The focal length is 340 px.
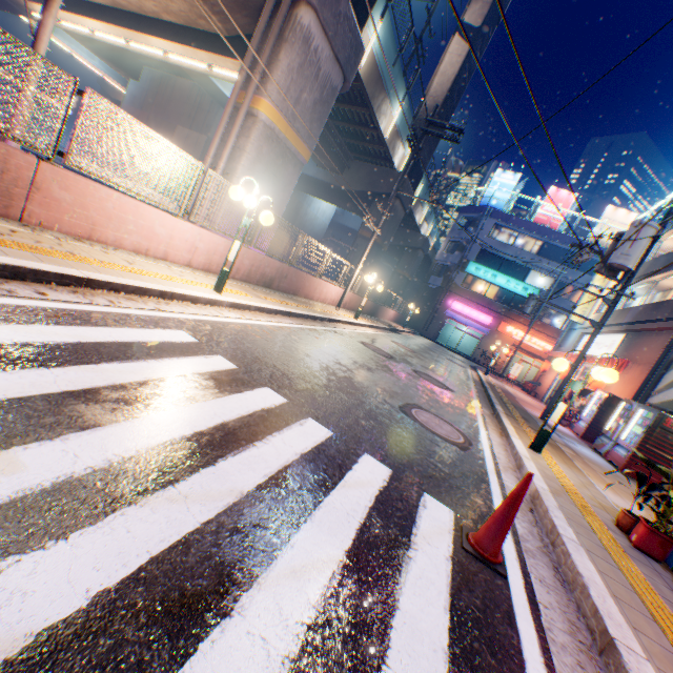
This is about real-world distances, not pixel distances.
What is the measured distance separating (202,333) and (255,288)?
5.59 meters

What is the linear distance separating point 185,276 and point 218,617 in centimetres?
685

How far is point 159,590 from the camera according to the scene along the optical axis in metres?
1.52

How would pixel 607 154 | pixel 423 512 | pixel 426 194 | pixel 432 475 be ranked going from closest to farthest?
pixel 423 512 → pixel 432 475 → pixel 426 194 → pixel 607 154

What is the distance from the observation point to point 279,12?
944 centimetres

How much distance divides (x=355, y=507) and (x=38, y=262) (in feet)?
14.8

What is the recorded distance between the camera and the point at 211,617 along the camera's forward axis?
151cm

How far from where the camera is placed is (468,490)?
13.6ft

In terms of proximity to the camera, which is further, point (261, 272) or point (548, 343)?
point (548, 343)

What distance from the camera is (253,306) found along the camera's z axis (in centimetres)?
780

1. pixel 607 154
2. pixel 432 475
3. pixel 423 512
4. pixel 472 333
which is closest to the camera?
pixel 423 512

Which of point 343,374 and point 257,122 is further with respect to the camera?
point 257,122

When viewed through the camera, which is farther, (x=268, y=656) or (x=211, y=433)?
(x=211, y=433)

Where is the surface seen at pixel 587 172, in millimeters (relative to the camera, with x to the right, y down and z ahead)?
(55898, -36445, 75000)

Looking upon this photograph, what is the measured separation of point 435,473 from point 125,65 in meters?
32.9

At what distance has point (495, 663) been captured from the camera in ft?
6.52

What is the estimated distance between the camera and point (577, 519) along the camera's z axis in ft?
14.1

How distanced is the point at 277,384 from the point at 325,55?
1162cm

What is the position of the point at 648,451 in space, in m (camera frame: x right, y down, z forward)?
(8.84, 3.26, 9.54)

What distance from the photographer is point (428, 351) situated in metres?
21.6

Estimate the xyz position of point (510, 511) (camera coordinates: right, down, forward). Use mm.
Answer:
(1505, 1514, 2910)

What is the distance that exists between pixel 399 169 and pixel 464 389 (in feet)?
53.2

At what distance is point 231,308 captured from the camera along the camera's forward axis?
714 cm
